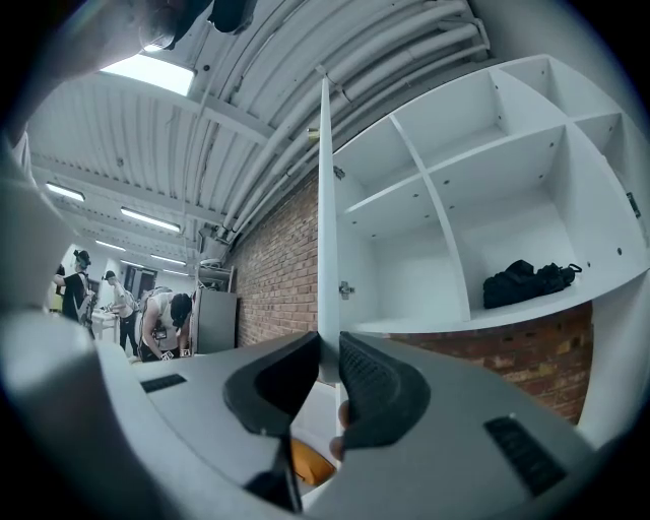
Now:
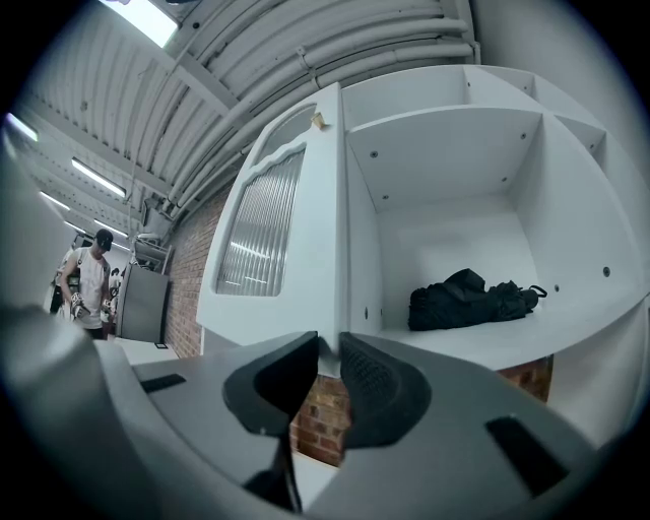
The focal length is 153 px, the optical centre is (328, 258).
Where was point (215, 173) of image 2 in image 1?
[266, 196]
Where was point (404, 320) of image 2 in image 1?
[481, 302]
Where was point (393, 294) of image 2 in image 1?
[468, 283]
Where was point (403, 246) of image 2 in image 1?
[470, 245]
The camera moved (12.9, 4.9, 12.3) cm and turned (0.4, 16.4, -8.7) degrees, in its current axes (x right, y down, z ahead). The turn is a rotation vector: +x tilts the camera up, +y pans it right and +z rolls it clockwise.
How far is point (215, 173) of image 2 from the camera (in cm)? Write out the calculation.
Match in image 1: (266, 196)
Lens distortion: too large to triangulate
Estimated depth ≈ 123.8 cm
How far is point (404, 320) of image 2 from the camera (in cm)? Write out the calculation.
Match in image 1: (481, 302)
Lens distortion: too large to triangulate
Estimated depth ≈ 29.4 cm
